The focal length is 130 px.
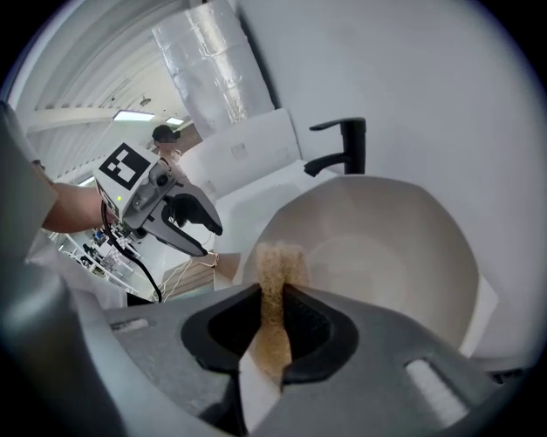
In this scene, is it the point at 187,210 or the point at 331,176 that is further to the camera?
the point at 331,176

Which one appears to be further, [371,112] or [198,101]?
[198,101]

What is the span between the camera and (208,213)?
204 millimetres

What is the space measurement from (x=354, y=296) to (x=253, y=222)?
0.304 meters

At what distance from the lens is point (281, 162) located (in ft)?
1.901

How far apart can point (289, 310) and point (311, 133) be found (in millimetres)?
532

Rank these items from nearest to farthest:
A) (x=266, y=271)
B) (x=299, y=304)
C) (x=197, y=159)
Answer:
(x=299, y=304), (x=266, y=271), (x=197, y=159)

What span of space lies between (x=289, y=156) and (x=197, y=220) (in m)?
0.504

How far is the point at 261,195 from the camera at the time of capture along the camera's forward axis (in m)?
0.465

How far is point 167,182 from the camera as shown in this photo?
0.545ft

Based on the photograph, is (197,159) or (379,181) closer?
(379,181)

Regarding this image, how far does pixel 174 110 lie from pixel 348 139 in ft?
15.824

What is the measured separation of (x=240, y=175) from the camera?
1.851 feet

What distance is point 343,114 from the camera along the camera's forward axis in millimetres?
256

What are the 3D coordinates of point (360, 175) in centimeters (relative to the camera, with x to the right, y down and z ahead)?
(13.6, -6.6, 17.7)

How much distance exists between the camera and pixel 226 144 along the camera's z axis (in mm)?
482

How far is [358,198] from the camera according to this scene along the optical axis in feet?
0.642

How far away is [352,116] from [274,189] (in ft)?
1.073

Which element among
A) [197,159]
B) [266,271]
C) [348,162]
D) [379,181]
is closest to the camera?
[266,271]

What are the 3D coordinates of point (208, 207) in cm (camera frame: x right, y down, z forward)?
(-11.0, -1.9, 20.8)

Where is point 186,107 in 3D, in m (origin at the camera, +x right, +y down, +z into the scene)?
(-0.377, -0.476, 0.400)

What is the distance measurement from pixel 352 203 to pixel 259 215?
0.263m

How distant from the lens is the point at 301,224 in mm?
250
